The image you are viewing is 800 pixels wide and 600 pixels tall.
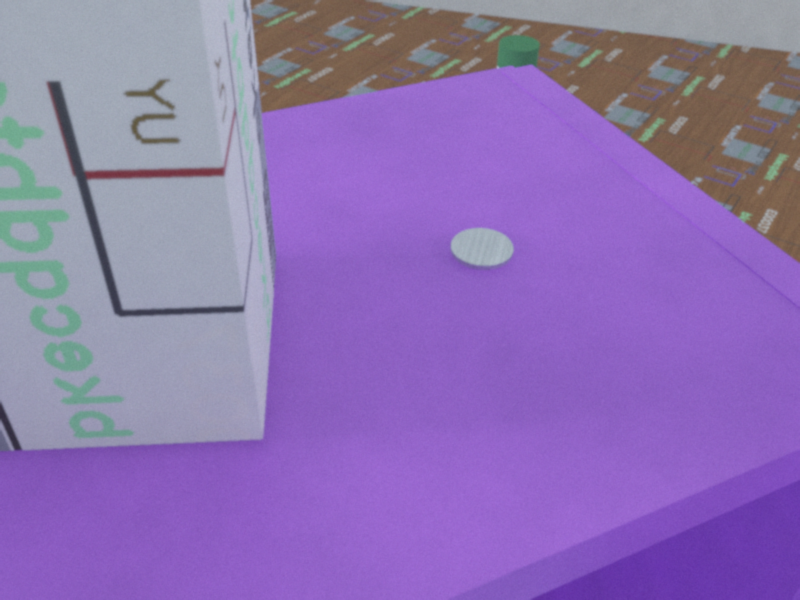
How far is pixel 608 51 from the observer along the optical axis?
2.68m

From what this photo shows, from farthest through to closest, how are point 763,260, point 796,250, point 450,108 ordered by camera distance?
point 796,250, point 450,108, point 763,260

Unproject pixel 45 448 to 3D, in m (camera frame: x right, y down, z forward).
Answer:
(-0.081, 0.034, 0.186)

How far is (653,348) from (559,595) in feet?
0.85

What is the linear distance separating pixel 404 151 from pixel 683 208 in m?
0.10

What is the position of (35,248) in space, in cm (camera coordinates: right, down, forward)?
(-6.7, -1.0, 15.0)

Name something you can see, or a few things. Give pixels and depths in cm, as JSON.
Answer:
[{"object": "coin", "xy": [482, 249], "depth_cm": 24.4}]

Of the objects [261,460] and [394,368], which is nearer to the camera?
[261,460]

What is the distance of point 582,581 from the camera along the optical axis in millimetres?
400

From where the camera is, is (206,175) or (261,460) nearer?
(206,175)

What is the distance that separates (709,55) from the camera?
2669 mm

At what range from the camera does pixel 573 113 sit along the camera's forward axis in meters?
0.32

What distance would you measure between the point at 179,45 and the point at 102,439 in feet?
0.32

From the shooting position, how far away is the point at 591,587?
39.3cm

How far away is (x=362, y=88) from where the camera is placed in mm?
2446

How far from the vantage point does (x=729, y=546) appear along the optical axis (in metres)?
0.29

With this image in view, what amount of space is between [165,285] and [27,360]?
1.43 inches

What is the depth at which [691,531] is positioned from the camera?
0.30 m
